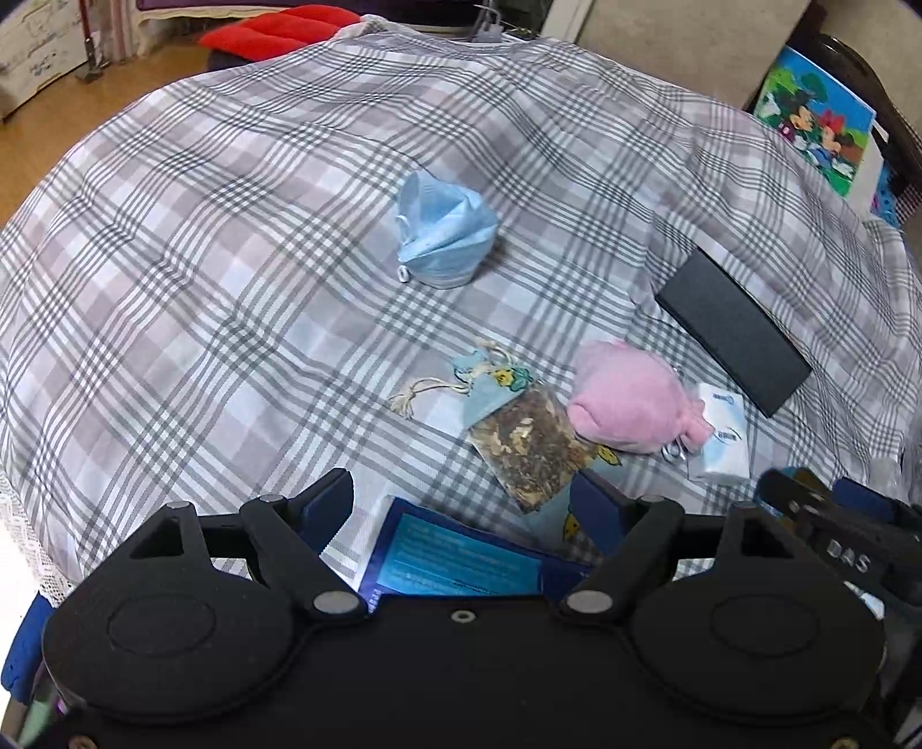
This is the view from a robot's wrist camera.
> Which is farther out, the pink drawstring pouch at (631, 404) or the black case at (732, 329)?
black case
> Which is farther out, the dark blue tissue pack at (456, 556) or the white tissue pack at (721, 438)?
white tissue pack
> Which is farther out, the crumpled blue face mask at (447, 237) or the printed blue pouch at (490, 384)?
crumpled blue face mask
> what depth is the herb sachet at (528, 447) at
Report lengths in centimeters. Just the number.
24.9
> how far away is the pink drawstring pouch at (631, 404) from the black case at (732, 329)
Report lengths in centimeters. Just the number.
17.0
